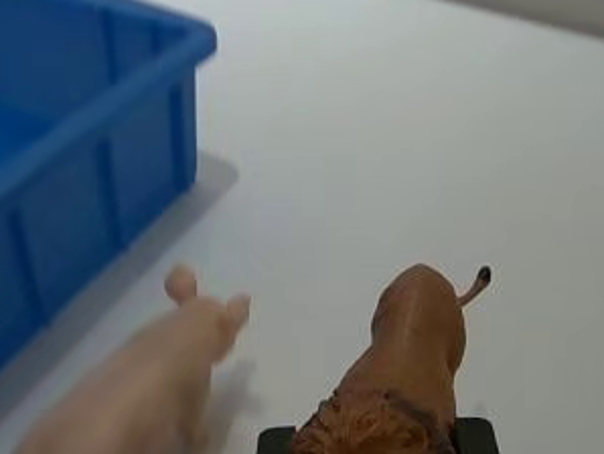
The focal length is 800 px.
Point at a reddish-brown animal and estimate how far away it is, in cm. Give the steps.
Pixel: (396, 410)
Endpoints: (307, 421), (452, 448)
Size in pixels = √((452 − 307)² + (448 − 421)²) = 147 px
True size ≈ 2.9 cm
Depth = focal length × true size / size in pixels = 800 × 2.9 / 147 = 15.8 cm
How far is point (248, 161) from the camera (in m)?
0.382
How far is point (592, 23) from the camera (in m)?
0.516
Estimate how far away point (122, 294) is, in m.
0.306
